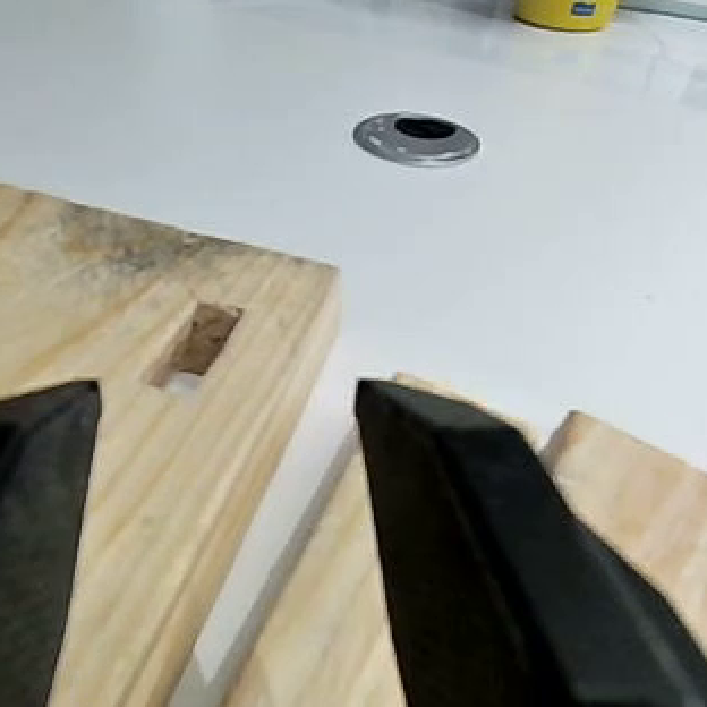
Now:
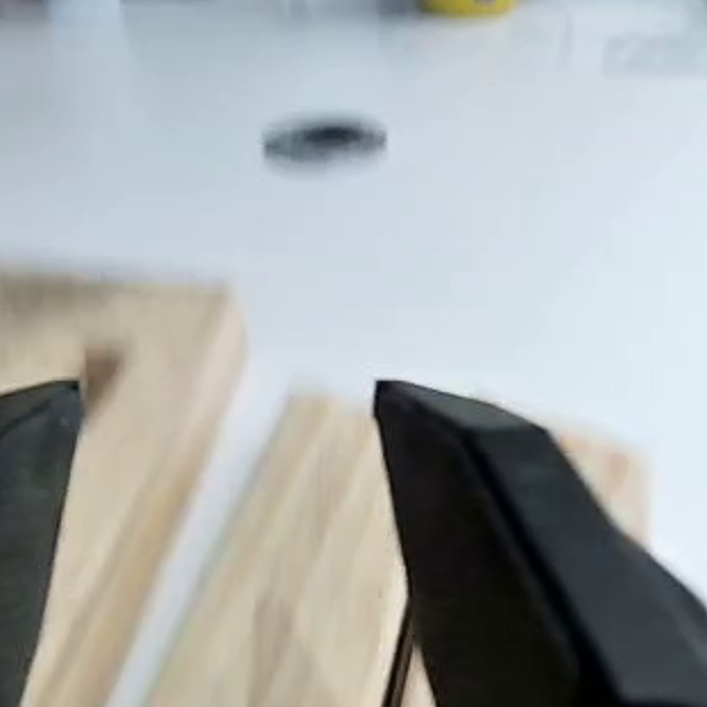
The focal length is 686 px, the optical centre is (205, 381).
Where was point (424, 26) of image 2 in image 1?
[516, 32]
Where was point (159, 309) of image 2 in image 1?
[266, 272]
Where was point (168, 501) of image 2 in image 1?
[268, 451]
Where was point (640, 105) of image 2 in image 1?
out of view
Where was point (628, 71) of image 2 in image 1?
out of view
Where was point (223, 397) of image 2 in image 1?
[317, 364]
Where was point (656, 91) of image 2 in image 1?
out of view
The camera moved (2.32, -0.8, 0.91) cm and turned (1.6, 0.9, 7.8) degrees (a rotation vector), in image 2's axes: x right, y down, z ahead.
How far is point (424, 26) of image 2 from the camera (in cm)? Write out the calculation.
In image 1: (516, 32)
Lens distortion: small
With the camera's turn undone = (516, 32) rotated by (-1.6, -0.9, -7.8) degrees = (451, 21)
Shift in x = 451 - 424 = 27 px
Pixels from centre = 451 - 205 = 246 px
Depth = (focal length × move right - pixels from centre × move ahead) / shift = (686 × 2.32 - 246 × 0.91) / 27 = (1591.52 - 223.86) / 27 = 1367.66 / 27 = 50.7 cm
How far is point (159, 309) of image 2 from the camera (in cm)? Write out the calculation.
In image 1: (266, 272)
Lens distortion: small
With the camera's turn undone = (266, 272) rotated by (-1.6, -0.9, -7.8) degrees = (241, 285)
Shift in x = 241 - 159 = 82 px
Pixels from centre = 241 - 205 = 36 px
Depth = (focal length × move right - pixels from centre × move ahead) / shift = (686 × 2.32 - 36 × 0.91) / 82 = (1591.52 - 32.76) / 82 = 1558.76 / 82 = 19.0 cm
